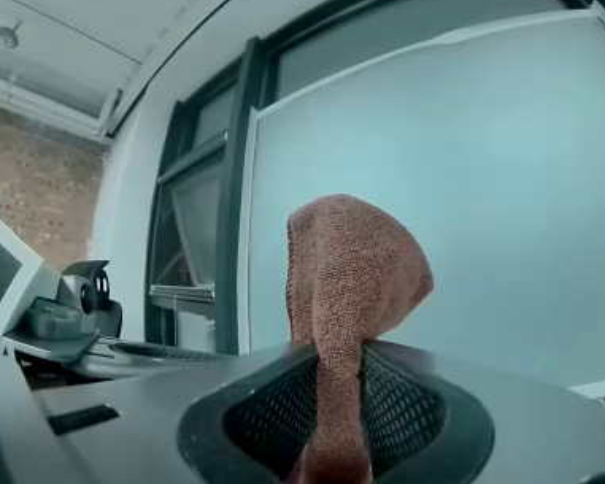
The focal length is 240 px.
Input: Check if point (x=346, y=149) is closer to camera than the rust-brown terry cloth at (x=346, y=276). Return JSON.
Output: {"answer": false}
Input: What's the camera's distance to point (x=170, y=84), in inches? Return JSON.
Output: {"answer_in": 59.5}
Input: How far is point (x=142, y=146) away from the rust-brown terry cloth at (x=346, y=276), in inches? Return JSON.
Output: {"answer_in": 76.2}
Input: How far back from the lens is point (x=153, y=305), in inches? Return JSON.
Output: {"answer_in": 57.1}
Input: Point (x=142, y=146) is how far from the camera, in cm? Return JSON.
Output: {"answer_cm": 149.2}
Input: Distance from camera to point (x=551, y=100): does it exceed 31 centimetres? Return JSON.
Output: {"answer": true}
